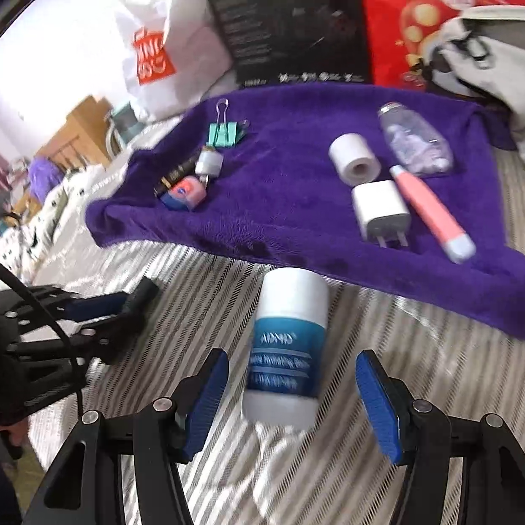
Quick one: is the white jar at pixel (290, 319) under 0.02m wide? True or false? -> false
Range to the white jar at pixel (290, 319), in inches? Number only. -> 4.6
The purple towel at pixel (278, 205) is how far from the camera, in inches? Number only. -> 7.4
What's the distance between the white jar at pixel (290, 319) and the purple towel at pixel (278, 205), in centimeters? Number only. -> 10.5
